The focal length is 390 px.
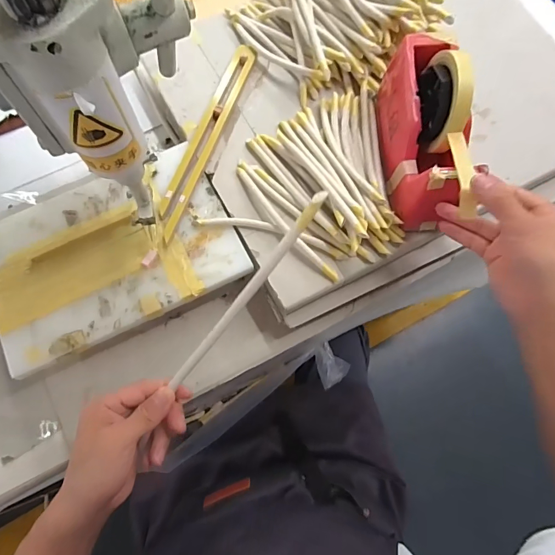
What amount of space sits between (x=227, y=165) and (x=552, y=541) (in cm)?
47.7

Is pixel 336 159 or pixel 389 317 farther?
pixel 389 317

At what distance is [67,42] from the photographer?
8.71 inches

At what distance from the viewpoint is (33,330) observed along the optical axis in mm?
422

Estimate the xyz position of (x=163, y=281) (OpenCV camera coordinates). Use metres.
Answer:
(-0.135, 0.005, 0.452)

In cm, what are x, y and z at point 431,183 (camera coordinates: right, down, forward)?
(15.2, -9.3, 40.6)

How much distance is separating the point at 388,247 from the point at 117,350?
358 mm

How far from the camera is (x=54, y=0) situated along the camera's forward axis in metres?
0.217

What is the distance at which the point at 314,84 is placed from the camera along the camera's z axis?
537mm

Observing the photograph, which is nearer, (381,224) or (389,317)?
(381,224)

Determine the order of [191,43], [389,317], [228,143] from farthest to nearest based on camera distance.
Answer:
1. [389,317]
2. [191,43]
3. [228,143]

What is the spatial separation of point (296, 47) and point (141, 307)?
0.398 metres

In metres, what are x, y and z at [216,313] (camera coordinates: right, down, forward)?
(-0.082, 0.048, 0.513)

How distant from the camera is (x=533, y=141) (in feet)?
1.740

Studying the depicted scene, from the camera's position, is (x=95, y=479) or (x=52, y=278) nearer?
(x=95, y=479)

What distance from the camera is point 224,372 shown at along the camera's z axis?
0.481m

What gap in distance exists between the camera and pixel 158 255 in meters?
0.457

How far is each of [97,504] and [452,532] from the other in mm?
1197

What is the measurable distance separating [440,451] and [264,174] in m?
1.078

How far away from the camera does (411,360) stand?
1254 mm

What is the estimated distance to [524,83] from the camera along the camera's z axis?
22.00 inches

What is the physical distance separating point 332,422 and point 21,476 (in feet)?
1.452

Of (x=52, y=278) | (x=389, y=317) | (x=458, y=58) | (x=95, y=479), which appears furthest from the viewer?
(x=389, y=317)
